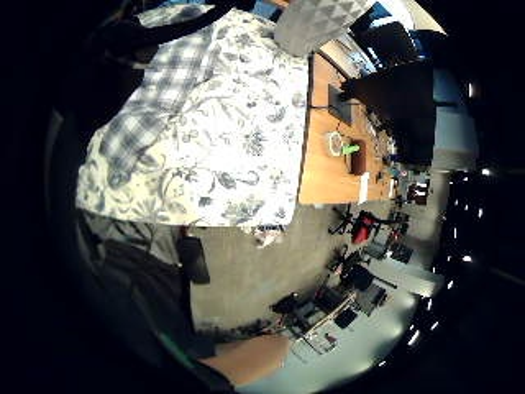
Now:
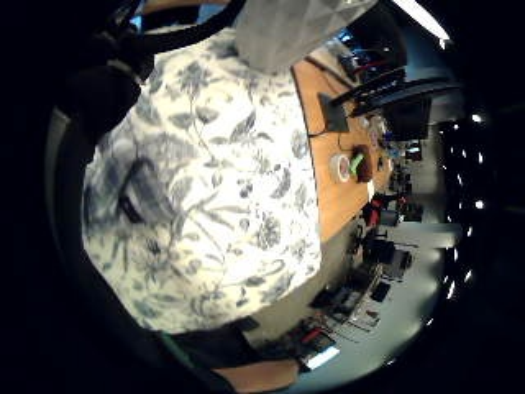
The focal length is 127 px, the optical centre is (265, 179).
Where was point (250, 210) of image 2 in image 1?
[248, 118]
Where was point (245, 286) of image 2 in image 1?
[217, 179]
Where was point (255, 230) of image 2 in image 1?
[246, 132]
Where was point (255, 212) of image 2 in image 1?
[251, 120]
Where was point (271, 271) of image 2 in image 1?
[244, 180]
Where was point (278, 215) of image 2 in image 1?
[267, 133]
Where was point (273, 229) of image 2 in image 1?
[260, 141]
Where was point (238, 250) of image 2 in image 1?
[228, 140]
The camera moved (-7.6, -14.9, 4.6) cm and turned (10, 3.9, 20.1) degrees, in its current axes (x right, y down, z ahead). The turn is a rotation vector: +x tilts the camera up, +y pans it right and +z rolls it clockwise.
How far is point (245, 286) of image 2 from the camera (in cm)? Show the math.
Same point in image 1: (217, 179)
Lens distortion: too large to triangulate
Estimated depth ≈ 22.4 cm
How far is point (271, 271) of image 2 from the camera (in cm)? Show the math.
Same point in image 1: (244, 180)
Lens distortion: too large to triangulate
Estimated depth ≈ 25.8 cm
